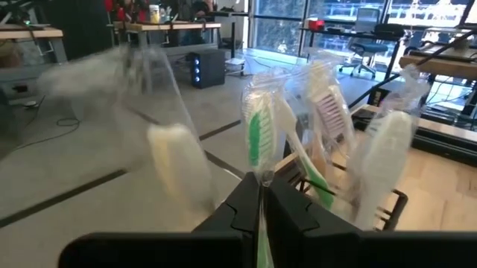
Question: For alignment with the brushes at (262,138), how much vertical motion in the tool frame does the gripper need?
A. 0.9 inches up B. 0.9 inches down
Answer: A

